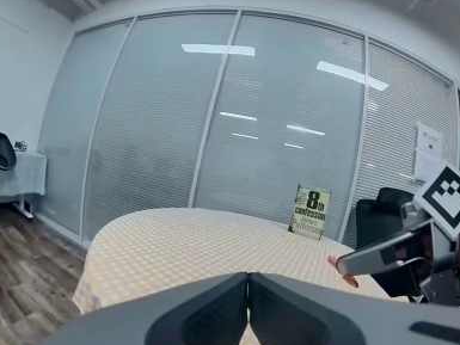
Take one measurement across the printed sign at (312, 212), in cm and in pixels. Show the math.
Actual span ≈ 15.9 cm
Edges: (294, 208), (325, 216)
Span in pixels = √((325 - 294)² + (216 - 208)²) = 32 px
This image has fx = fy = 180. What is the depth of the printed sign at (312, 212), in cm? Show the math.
Depth = focal length · actual span / span in pixels = 180 · 15.9 / 32 = 89.4 cm
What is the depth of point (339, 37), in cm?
113.2
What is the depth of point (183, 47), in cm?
125.3
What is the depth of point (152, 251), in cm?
40.6
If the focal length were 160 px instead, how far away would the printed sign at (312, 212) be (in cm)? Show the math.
Depth = focal length · actual span / span in pixels = 160 · 15.9 / 32 = 79.5 cm
